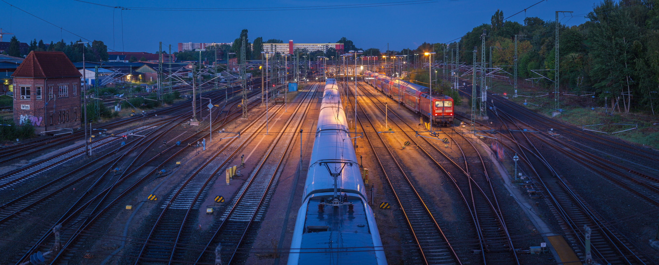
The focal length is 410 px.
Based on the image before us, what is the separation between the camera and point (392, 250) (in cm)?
1178

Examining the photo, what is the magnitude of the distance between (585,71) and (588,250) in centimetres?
3649

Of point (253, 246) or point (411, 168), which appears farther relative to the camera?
point (411, 168)

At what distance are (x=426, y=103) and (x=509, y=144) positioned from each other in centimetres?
932

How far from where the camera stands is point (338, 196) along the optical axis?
10039mm

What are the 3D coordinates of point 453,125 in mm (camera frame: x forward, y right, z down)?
(33406, 10139, -553)

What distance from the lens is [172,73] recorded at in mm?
41719

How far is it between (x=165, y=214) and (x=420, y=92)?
26.9m

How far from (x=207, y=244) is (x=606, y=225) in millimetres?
12517

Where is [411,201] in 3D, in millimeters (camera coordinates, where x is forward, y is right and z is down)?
(15555, 3111, 2634)

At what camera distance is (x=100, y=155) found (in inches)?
875

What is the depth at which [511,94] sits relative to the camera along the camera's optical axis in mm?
55375

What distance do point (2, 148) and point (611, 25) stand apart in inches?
1690

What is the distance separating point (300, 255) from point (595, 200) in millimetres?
13403

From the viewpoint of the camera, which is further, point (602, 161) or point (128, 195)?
point (602, 161)

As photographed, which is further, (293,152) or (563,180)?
(293,152)

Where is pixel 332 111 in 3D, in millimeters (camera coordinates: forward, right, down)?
(26016, 211, -1354)

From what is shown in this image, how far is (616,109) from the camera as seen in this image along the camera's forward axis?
3488cm

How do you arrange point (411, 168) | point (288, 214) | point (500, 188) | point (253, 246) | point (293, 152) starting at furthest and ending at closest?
point (293, 152) > point (411, 168) > point (500, 188) > point (288, 214) > point (253, 246)

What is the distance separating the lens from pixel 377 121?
36.2 metres

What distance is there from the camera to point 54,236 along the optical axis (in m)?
11.9

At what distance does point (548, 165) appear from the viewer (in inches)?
787

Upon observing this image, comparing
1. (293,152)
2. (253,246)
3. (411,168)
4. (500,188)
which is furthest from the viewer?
(293,152)
